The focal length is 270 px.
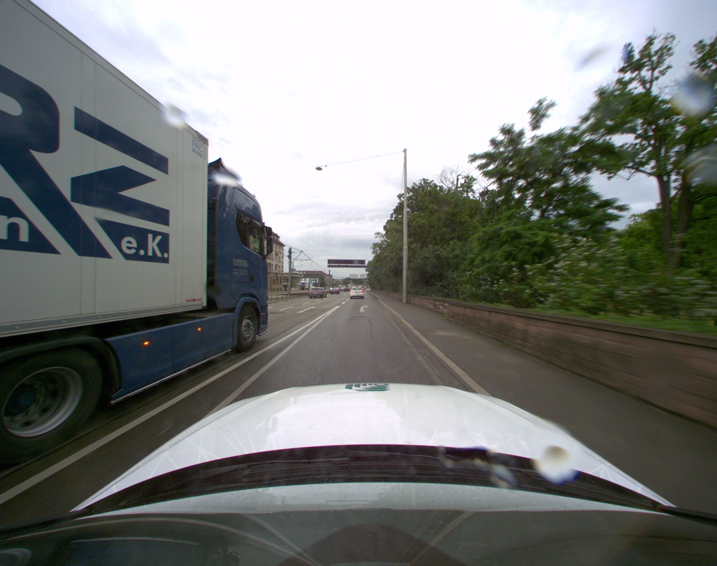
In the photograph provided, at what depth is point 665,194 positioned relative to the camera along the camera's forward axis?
1724 cm

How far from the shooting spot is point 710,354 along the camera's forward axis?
262 cm

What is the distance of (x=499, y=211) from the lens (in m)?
12.1

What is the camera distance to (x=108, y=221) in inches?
114

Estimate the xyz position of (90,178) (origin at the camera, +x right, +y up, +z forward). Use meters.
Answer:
(-2.85, 1.06, 2.81)

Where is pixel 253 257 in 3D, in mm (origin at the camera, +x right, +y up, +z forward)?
(-2712, 581, 6614)

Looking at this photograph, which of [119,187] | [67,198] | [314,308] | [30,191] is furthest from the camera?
[314,308]

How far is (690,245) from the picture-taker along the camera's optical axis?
54.1ft

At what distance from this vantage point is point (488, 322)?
7193 millimetres

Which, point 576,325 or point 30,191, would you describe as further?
point 576,325

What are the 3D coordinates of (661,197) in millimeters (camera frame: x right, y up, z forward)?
(19266, 5351, 17341)

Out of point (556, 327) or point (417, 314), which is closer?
point (556, 327)

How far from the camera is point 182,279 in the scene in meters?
4.22

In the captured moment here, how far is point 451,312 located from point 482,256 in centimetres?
259

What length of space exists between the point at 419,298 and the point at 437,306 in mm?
3990

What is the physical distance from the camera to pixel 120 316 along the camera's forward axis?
3.12 meters

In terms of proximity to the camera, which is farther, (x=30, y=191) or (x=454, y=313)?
(x=454, y=313)

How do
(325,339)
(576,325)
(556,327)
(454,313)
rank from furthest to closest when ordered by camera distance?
(454,313)
(325,339)
(556,327)
(576,325)

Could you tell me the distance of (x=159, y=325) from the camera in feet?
11.9

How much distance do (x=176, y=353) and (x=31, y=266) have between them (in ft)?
6.86

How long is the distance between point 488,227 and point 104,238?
34.6ft

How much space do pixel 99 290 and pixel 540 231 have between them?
10861mm

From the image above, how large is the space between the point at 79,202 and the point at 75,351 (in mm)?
1472
